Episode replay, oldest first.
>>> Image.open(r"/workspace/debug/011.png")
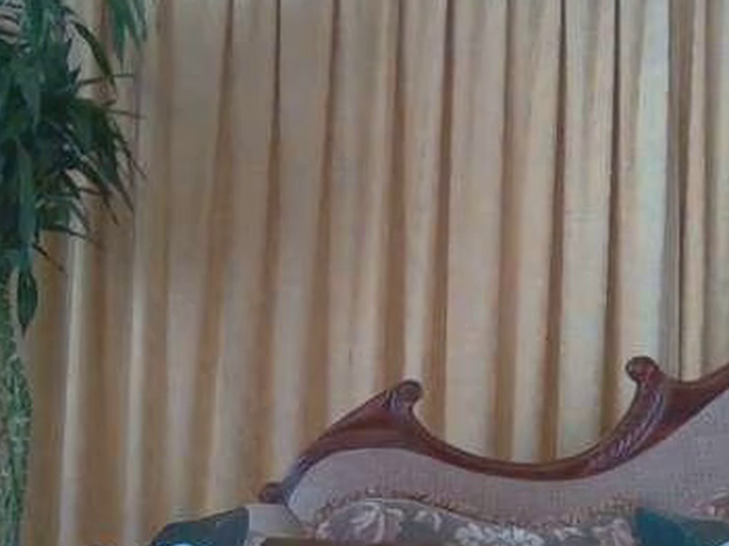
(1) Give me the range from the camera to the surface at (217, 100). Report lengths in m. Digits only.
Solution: 2.53
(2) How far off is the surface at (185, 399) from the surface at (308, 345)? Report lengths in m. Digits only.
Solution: 0.40
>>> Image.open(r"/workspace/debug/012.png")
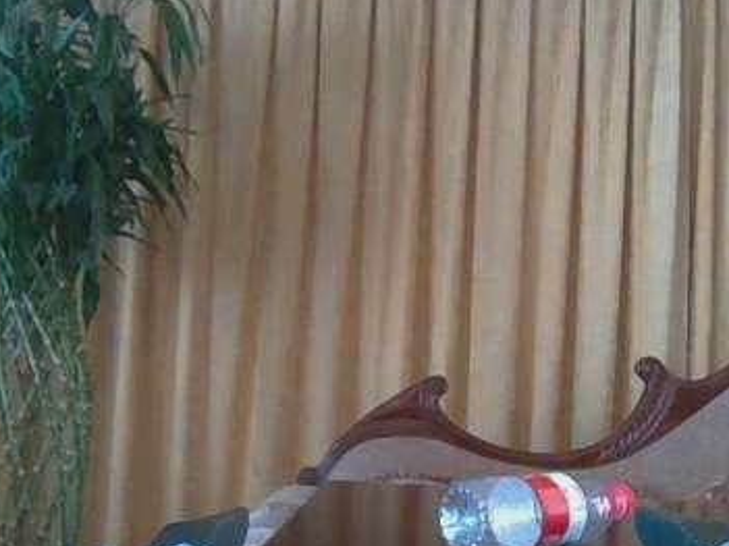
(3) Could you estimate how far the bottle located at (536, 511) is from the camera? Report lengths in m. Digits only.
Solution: 0.64
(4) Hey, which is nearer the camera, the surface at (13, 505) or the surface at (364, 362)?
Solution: surface at (13, 505)
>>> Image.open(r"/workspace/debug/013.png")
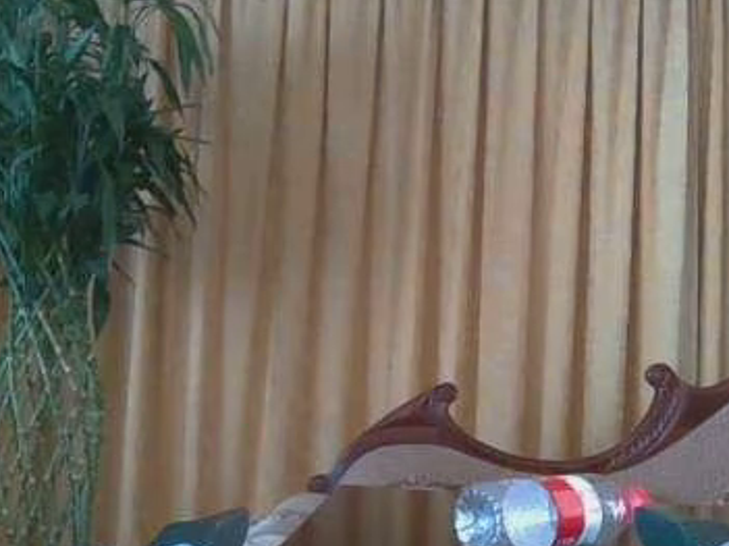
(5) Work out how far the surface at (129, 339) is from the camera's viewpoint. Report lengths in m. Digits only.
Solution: 2.70
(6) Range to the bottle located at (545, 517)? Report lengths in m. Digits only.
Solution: 0.63
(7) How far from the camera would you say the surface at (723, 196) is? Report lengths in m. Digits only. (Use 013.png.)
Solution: 2.58
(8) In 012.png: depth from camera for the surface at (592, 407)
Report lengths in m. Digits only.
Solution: 2.52
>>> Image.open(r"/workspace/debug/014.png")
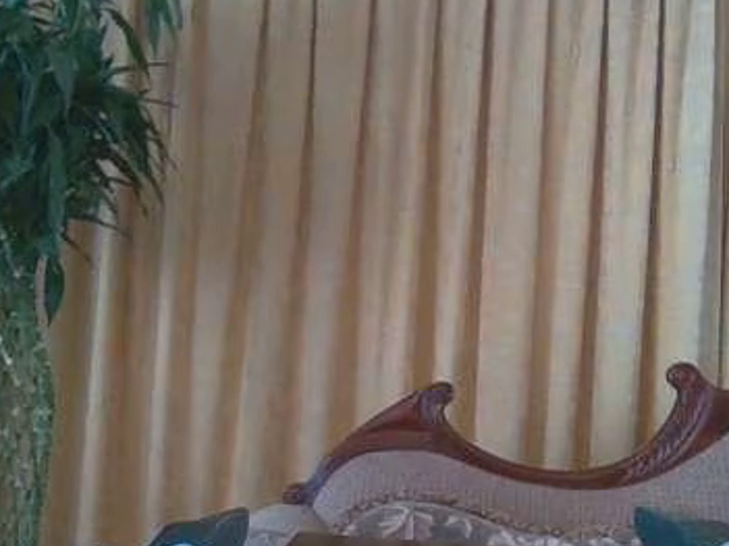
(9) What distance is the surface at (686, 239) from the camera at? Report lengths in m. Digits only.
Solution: 2.27
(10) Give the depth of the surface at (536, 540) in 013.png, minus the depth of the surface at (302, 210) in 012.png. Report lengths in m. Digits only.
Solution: -2.07
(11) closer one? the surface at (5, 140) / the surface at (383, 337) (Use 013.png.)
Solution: surface at (5, 140)
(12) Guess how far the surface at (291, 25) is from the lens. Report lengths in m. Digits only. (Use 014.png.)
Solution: 2.49
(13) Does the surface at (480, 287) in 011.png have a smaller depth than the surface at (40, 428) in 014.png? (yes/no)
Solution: No.
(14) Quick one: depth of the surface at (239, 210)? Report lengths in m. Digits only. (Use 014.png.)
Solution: 2.46
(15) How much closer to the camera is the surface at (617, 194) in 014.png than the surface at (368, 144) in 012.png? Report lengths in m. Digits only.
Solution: 0.37
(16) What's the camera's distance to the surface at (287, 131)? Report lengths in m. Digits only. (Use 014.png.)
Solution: 2.47
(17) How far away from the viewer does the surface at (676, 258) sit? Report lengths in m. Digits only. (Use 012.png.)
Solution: 2.52
